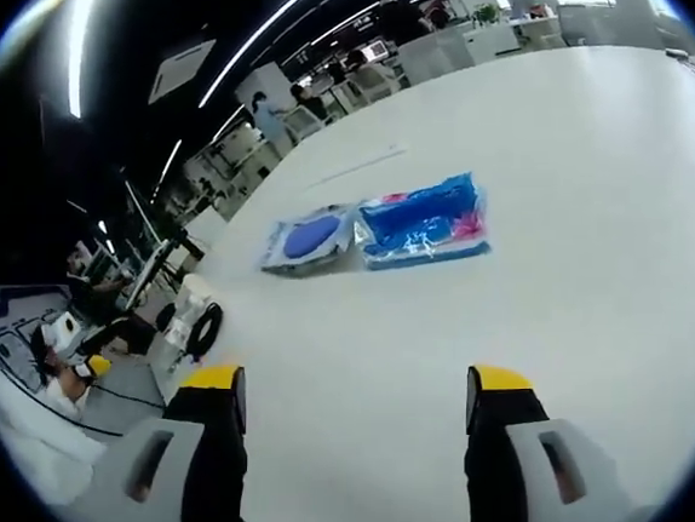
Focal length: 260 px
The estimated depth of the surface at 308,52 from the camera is 263.5 cm.
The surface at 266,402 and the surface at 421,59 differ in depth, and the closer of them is the surface at 266,402.
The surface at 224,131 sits 453.0 cm from the camera.
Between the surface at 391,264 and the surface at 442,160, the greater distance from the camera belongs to the surface at 442,160.
